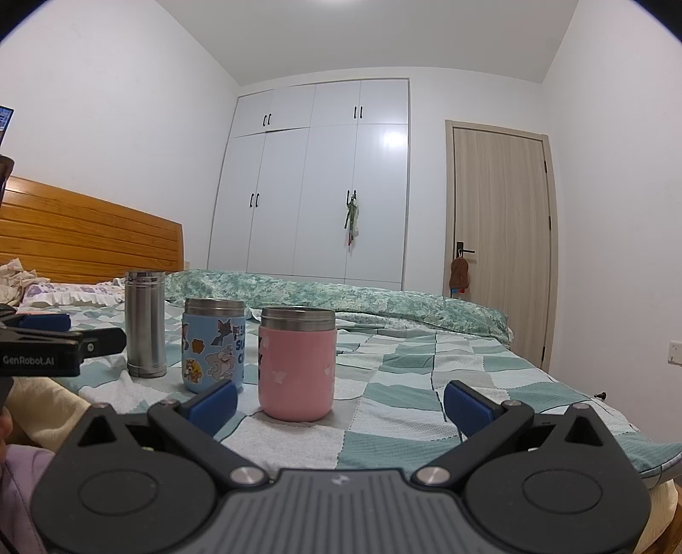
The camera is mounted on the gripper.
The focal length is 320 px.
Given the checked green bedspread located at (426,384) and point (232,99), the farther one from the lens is point (232,99).
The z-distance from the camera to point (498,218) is 2.18 m.
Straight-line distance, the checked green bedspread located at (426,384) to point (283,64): 3.22 m.
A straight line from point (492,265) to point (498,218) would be 0.38 m long.
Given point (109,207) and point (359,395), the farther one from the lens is point (109,207).
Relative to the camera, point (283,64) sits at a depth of 2.38 m.
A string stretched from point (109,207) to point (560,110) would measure 3.40 m.
